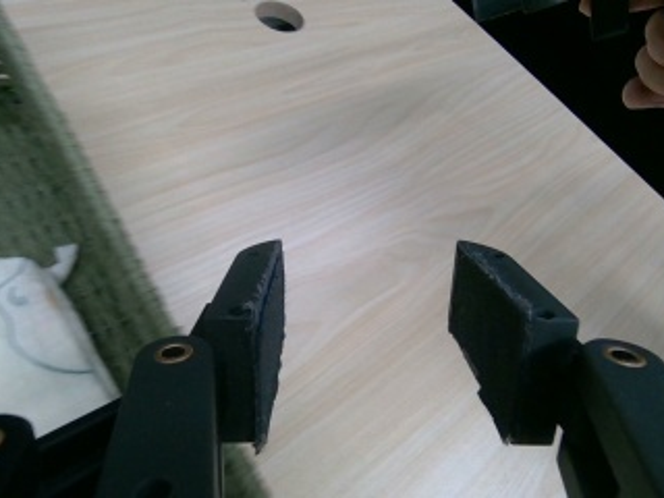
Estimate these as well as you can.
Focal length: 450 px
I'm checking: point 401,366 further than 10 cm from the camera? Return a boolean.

True

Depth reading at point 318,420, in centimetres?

26.1 cm

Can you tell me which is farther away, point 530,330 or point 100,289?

Point 100,289

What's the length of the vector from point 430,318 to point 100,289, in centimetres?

21.3 cm

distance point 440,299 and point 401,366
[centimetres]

6.3 cm

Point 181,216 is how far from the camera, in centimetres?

30.2 cm

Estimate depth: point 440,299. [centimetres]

33.0 cm

